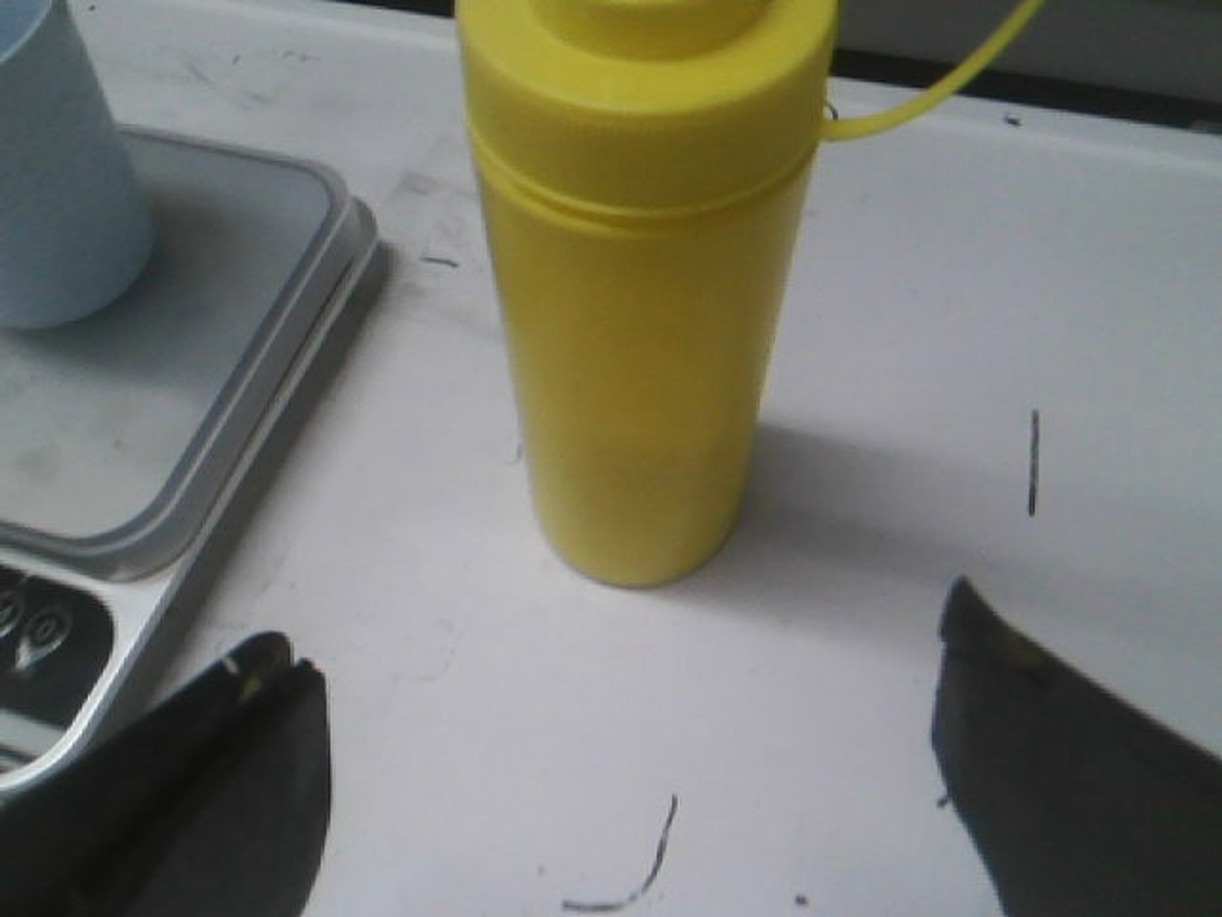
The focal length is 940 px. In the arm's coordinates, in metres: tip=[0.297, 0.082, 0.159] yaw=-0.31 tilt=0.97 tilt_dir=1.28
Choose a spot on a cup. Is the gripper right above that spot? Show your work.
Cup: at (73, 214)
Spot straight below the gripper: (648, 895)
Gap right in the picture ~ -0.143 m
Gap up in the picture ~ 0.152 m
Picture right, in the arm's axes = (cos(yaw), sin(yaw)) = (cos(-0.31), sin(-0.31)) = (0.952, -0.305)
Picture up, in the arm's axes = (-sin(yaw), cos(yaw)) = (0.305, 0.952)
Move = gap right * picture right + gap up * picture up = -0.143 * (0.952, -0.305) + 0.152 * (0.305, 0.952) = (-0.090, 0.188) m
New position = tip + move = (0.297, 0.082) + (-0.090, 0.188) = (0.207, 0.270) m
Length of the move = sqrt((-0.090)**2 + 0.188**2) = 0.208 m
Lined up (within 0.02 m)? 0.208 >= 0.02, so no
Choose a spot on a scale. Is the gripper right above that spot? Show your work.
Scale: at (142, 409)
Spot straight below the gripper: (648, 895)
Gap right in the picture ~ -0.135 m
Gap up in the picture ~ 0.119 m
Picture right, in the arm's axes = (cos(yaw), sin(yaw)) = (cos(-0.31), sin(-0.31)) = (0.952, -0.305)
Picture up, in the arm's axes = (-sin(yaw), cos(yaw)) = (0.305, 0.952)
Move = gap right * picture right + gap up * picture up = -0.135 * (0.952, -0.305) + 0.119 * (0.305, 0.952) = (-0.092, 0.154) m
New position = tip + move = (0.297, 0.082) + (-0.092, 0.154) = (0.205, 0.236) m
Length of the move = sqrt((-0.092)**2 + 0.154**2) = 0.179 m
Lined up (within 0.02 m)? 0.179 >= 0.02, so no
